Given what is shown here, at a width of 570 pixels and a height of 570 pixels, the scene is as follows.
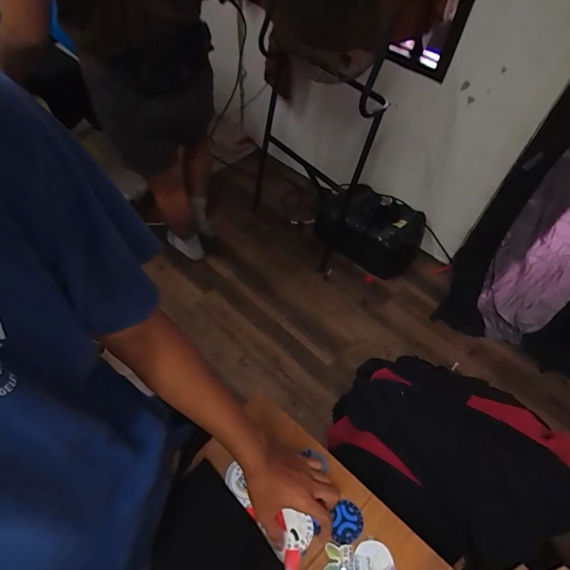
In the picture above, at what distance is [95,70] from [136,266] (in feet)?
3.431

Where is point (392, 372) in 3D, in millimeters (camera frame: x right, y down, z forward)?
(254, 207, 897)

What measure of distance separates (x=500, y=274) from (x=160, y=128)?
152.6cm

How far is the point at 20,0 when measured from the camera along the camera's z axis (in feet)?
2.520

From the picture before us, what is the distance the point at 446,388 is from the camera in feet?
2.732

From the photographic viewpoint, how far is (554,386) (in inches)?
64.18

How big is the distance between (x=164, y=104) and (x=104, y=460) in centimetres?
111.9

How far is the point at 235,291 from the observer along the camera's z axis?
5.783ft

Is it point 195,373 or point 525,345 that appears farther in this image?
point 525,345

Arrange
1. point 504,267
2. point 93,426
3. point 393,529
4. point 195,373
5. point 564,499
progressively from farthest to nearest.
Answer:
point 504,267
point 564,499
point 393,529
point 195,373
point 93,426

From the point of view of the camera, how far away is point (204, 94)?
3.809 ft

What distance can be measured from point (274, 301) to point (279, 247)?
0.345m

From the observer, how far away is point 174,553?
599 mm

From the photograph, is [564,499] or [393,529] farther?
[564,499]

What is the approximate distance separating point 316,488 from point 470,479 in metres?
0.439

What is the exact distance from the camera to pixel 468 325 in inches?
71.61

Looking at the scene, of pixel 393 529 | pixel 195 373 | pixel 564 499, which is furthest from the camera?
pixel 564 499

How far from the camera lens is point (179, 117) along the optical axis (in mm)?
1234

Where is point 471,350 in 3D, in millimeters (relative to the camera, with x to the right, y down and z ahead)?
(808, 283, 1646)

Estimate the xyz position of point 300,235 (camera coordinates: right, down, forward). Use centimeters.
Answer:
(8.2, -25.9, 198.8)

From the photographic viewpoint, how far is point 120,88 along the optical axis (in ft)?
3.760

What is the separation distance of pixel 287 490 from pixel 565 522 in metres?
0.661
